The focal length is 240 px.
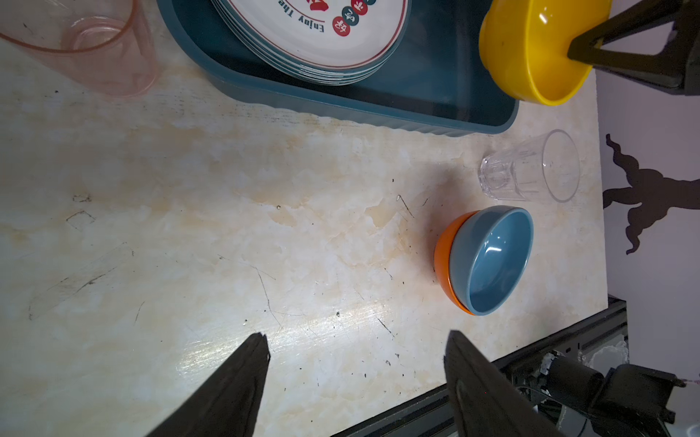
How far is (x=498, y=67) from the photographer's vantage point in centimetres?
19.6

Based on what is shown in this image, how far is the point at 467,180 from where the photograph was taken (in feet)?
1.17

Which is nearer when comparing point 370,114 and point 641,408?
point 370,114

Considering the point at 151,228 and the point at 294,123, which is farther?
the point at 294,123

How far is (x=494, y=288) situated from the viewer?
0.984ft

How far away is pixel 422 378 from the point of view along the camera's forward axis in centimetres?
31.2

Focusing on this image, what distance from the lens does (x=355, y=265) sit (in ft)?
0.91

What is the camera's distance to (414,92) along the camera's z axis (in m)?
0.31

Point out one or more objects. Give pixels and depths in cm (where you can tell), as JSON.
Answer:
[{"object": "blue bowl", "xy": [496, 260], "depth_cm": 30.8}, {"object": "pinkish cup", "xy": [90, 49]}, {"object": "orange bowl", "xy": [443, 257], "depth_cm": 27.0}, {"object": "clear ribbed cup", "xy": [526, 170]}]

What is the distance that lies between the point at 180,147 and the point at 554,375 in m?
0.57

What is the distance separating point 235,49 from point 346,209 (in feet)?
0.58

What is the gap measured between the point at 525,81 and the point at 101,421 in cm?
40.2

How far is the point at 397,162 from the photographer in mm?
304

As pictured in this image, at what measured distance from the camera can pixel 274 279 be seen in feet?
0.79

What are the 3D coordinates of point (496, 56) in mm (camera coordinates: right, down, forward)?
(113, -112, 194)

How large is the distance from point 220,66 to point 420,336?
33.3cm

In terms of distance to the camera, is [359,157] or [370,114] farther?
[359,157]

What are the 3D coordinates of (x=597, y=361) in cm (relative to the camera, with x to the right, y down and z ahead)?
(48.3, 28.6, 48.4)
